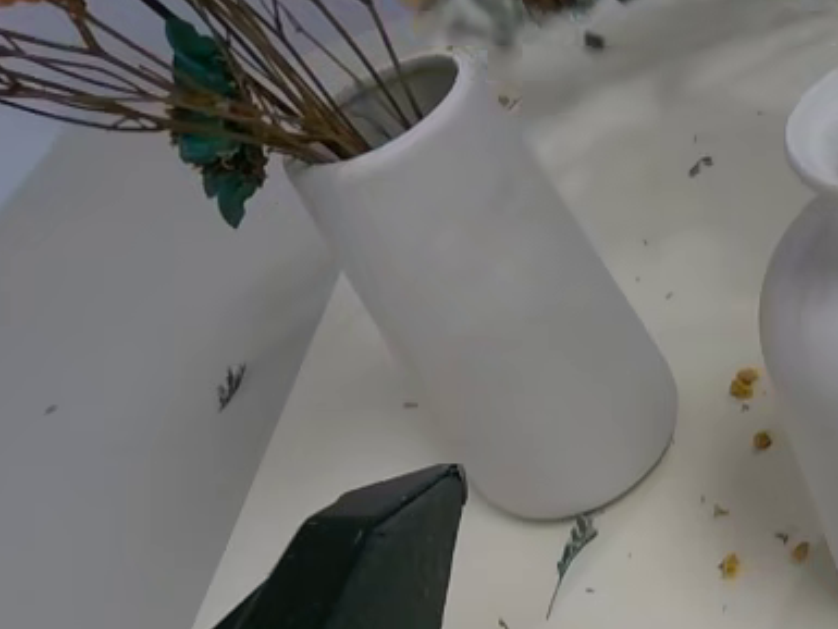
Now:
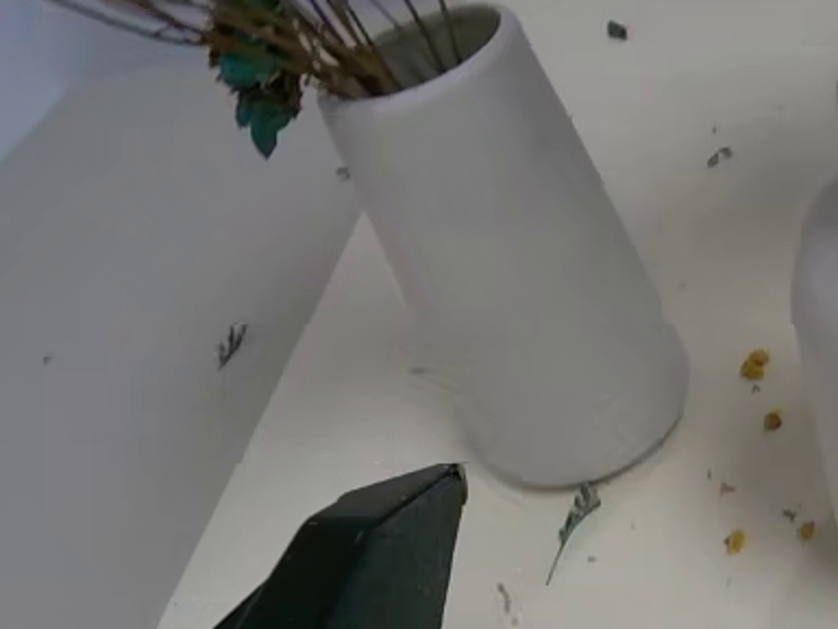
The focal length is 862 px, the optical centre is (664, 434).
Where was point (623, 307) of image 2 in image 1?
[605, 340]
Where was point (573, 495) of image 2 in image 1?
[569, 526]
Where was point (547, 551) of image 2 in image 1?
[546, 585]
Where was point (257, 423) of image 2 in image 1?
[260, 465]
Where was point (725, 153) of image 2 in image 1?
[706, 162]
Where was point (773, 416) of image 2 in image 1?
[763, 436]
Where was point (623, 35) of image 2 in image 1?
[600, 45]
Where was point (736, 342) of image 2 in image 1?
[724, 359]
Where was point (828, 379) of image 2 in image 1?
[800, 419]
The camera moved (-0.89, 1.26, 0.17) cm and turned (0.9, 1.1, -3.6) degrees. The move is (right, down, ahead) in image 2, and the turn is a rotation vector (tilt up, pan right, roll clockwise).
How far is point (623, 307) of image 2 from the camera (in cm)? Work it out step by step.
Match in image 1: (605, 340)
Lens distortion: small
Corrected for the turn = (605, 340) rotated by (-0.9, -1.1, 3.6) degrees = (594, 350)
Shift in y = 350 - 307 = 43 px
Pixels from centre = 350 - 434 = -84 px
Depth = (focal length × move down - pixels from centre × move ahead) / shift = (862 × 1.26 - (-84) × 0.17) / 43 = (1086.12 - (-14.28)) / 43 = 1100.4 / 43 = 25.6 cm
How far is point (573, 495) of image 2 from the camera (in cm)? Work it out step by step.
Match in image 1: (569, 526)
Lens distortion: small
Corrected for the turn = (569, 526) rotated by (-0.9, -1.1, 3.6) degrees = (546, 533)
Shift in y = 533 - 495 = 38 px
Pixels from centre = 533 - 434 = 99 px
Depth = (focal length × move down - pixels from centre × move ahead) / shift = (862 × 1.26 - 99 × 0.17) / 38 = (1086.12 - 16.83) / 38 = 1069.29 / 38 = 28.1 cm
